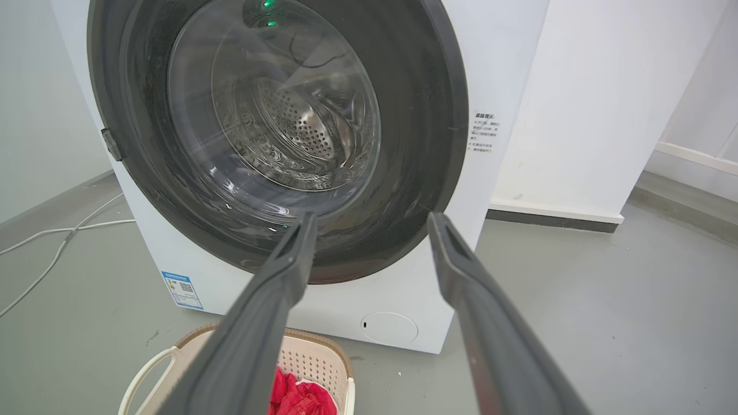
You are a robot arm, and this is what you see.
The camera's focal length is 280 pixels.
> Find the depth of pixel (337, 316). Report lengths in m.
0.589 metres.
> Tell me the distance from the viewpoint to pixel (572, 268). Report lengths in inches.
34.4 inches.
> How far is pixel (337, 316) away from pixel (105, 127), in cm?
50.8 centimetres.
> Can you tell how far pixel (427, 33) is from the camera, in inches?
10.1 inches.
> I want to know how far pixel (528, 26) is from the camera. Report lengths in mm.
285 millimetres.
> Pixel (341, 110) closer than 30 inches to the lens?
Yes.
